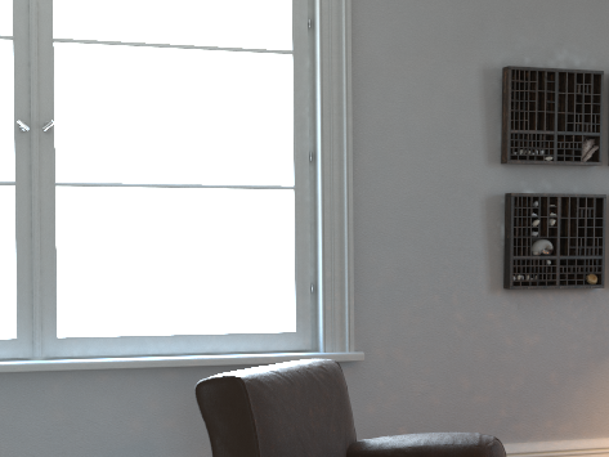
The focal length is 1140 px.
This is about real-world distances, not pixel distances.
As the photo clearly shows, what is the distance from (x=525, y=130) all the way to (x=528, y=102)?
0.40ft

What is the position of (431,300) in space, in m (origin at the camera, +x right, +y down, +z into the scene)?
(0.54, 0.31, 4.86)

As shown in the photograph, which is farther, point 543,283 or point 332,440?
point 543,283

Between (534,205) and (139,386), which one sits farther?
(534,205)

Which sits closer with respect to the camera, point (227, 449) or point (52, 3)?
point (227, 449)

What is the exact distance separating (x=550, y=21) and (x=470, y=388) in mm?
1650

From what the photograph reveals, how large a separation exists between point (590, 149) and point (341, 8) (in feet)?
4.26

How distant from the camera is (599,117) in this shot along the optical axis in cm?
509

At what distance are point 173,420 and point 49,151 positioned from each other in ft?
3.80

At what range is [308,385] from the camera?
12.1 feet

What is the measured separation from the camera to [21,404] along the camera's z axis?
4.31m

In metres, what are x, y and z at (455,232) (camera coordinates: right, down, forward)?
(0.65, 0.02, 4.91)

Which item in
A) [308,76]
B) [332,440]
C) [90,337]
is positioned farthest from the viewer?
[308,76]

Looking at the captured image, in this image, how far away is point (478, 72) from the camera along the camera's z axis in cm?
498

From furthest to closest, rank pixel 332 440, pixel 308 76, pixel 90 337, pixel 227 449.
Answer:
pixel 308 76, pixel 90 337, pixel 332 440, pixel 227 449

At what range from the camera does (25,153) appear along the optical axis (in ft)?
14.4

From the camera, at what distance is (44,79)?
444 centimetres

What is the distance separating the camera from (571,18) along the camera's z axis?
16.9 feet

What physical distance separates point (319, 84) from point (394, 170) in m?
0.48

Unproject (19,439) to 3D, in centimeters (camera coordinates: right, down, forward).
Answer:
(-109, 81, 430)

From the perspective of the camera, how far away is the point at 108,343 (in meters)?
4.46

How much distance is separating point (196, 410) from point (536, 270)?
5.25 ft

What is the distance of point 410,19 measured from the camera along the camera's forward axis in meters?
4.89
